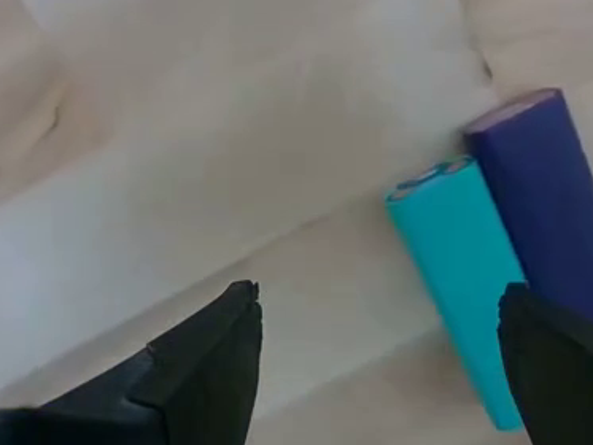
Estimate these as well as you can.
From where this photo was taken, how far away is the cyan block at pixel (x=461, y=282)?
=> 12.8 cm.
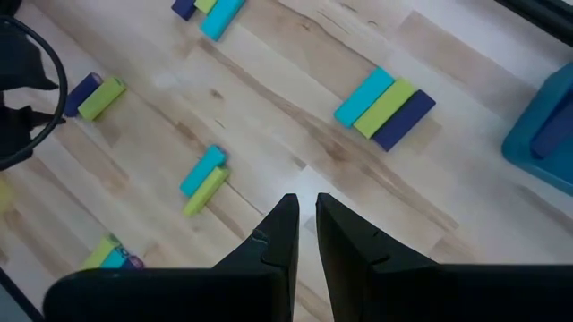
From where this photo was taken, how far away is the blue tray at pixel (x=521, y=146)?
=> 26.8 cm.
